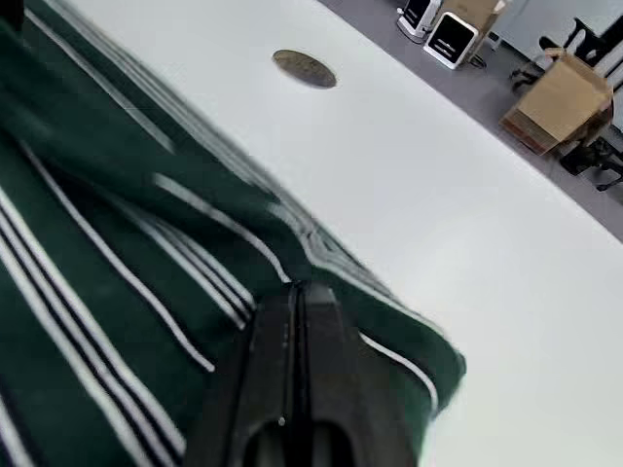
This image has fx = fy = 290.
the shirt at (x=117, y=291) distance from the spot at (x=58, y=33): 19 centimeters
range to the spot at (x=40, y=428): 9 centimeters
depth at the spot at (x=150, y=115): 17 centimeters
